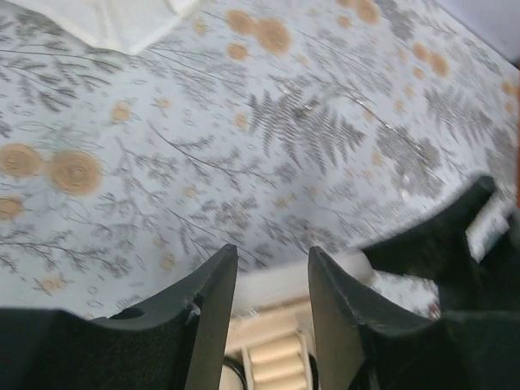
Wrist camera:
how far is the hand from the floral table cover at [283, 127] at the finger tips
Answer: 25.3cm
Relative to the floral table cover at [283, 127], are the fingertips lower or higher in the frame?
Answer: lower
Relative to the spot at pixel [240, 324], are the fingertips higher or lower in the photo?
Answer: higher
